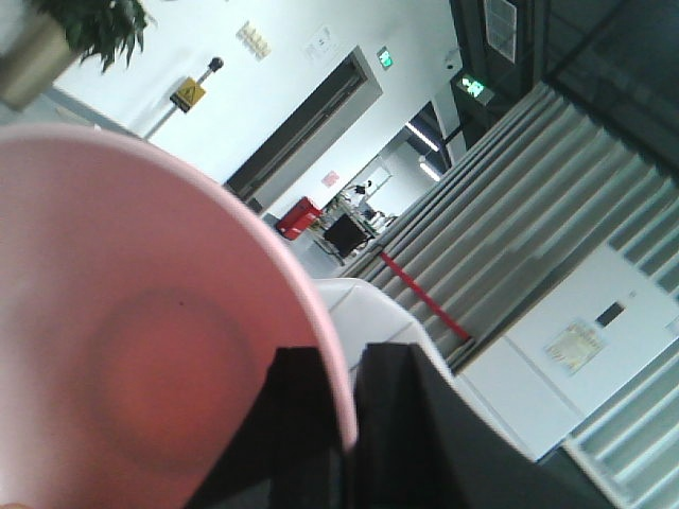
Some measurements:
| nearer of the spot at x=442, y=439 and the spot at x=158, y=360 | The spot at x=442, y=439 |
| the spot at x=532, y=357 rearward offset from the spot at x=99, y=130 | 2612 millimetres |
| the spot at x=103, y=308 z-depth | 157 millimetres |
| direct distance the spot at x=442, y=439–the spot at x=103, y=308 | 115 millimetres |
